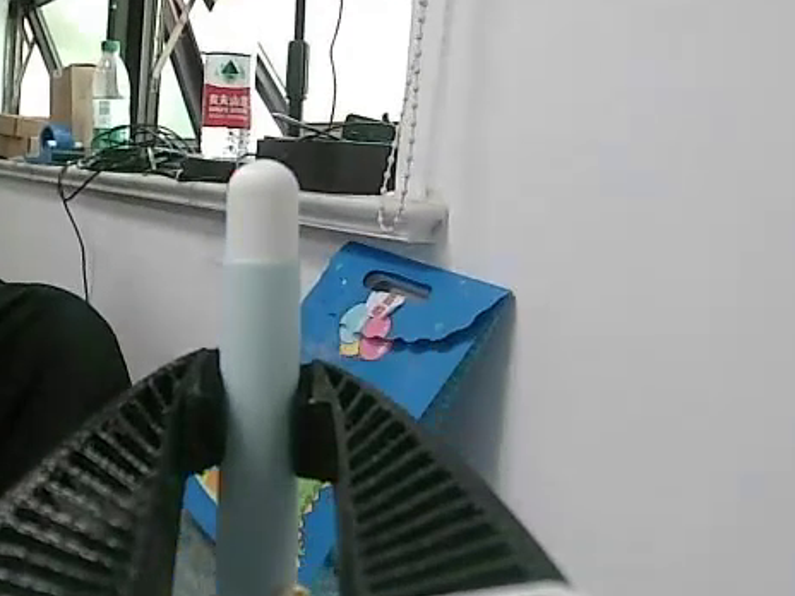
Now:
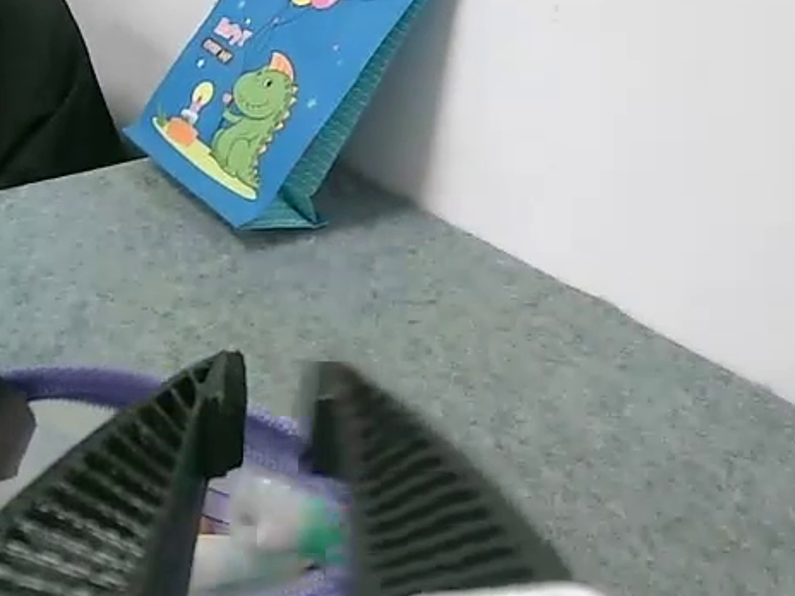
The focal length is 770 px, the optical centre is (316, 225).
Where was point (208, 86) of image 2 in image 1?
hidden
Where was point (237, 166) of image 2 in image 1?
hidden
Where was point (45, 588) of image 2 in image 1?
on the gripper
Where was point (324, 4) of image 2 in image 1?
[373, 355]
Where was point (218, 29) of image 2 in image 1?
hidden
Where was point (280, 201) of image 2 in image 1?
[326, 570]
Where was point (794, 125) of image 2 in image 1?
out of view
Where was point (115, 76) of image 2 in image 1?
hidden
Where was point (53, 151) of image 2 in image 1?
hidden
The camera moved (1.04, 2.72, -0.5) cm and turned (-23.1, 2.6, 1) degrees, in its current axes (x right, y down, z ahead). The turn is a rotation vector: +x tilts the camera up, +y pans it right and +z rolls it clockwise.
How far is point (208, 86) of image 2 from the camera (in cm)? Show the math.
In image 1: hidden, so can't triangulate
Estimated depth ≈ 64.4 cm
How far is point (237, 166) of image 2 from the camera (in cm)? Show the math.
In image 1: hidden, so can't triangulate
Estimated depth ≈ 58.4 cm
